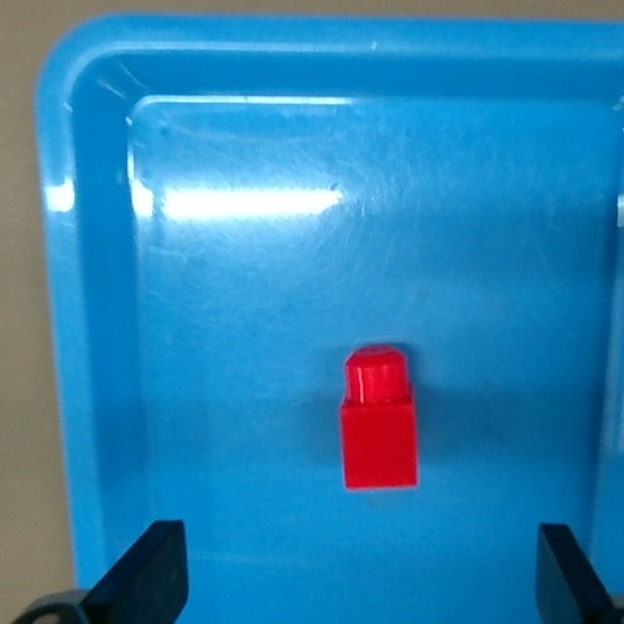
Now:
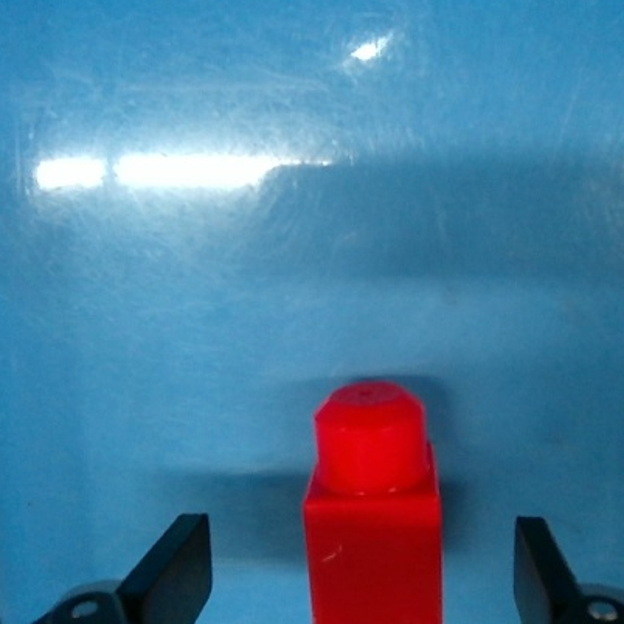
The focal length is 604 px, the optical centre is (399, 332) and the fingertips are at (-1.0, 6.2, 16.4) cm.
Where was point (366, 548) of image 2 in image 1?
[374, 433]
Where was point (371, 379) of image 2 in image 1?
[377, 344]
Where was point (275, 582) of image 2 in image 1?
[319, 472]
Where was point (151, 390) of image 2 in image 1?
[248, 353]
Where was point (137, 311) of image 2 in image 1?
[241, 306]
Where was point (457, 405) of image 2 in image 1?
[427, 360]
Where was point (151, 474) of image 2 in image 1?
[246, 404]
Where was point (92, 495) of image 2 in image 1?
[211, 419]
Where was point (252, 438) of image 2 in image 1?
[307, 382]
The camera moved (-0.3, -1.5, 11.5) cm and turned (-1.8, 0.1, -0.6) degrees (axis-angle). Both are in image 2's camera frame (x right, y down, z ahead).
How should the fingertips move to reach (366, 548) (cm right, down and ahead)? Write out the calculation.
In image 1: (374, 433)
Lens distortion: small
With the camera's turn undone = (374, 433) rotated by (1.8, -0.1, 0.6) degrees = (372, 413)
Disparity in y = 413 - 548 = -135 px
Pixels from centre = 413 - 332 = 81 px
Depth = (focal length * move down - pixels from centre * move ahead) / disparity = (604 * (-1.5) - 81 * 11.5) / (-135) = (-906 - 931.5) / (-135) = -1837.5 / (-135) = 13.6 cm
Right of the camera = (x - centre x) * depth / focal length = (366 - 399) * 13.6 / 604 = -0.7 cm
Down from the camera = (y - centre y) * depth / focal length = (548 - 332) * 13.6 / 604 = 4.9 cm
Offset = (right, down, depth) - fingertips = (-0.7, 4.9, 13.6) - (-1.0, 6.2, 16.4) = (0.3, -1.3, -2.8) cm
Is that point where the fingertips would close? maybe
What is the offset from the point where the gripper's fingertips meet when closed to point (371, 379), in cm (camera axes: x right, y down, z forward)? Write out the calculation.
In image 1: (377, 344)
Lens distortion: small
With the camera's turn undone = (377, 344) rotated by (1.8, -0.1, 0.6) degrees = (376, 325)
Disparity in y = 325 - 379 = -54 px
Pixels from centre = 325 - 332 = -7 px
Depth = (focal length * move down - pixels from centre * move ahead) / disparity = (604 * (-1.5) - (-7) * 11.5) / (-54) = (-906 - (-80.5)) / (-54) = -825.5 / (-54) = 15.3 cm
Right of the camera = (x - centre x) * depth / focal length = (371 - 399) * 15.3 / 604 = -0.7 cm
Down from the camera = (y - centre y) * depth / focal length = (379 - 332) * 15.3 / 604 = 1.2 cm
Offset = (right, down, depth) - fingertips = (-0.7, 1.2, 15.3) - (-1.0, 6.2, 16.4) = (0.3, -5.0, -1.1) cm
Is that point where the fingertips would close? no
